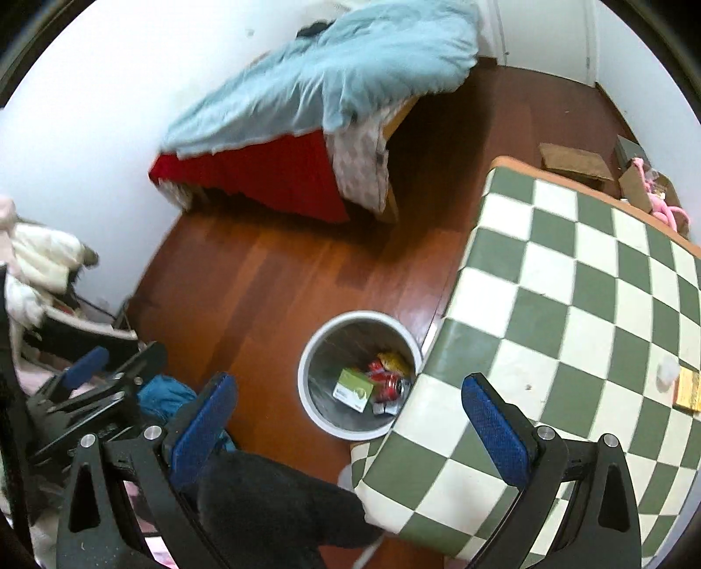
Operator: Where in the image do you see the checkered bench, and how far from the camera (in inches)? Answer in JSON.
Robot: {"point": [570, 307], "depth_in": 10}
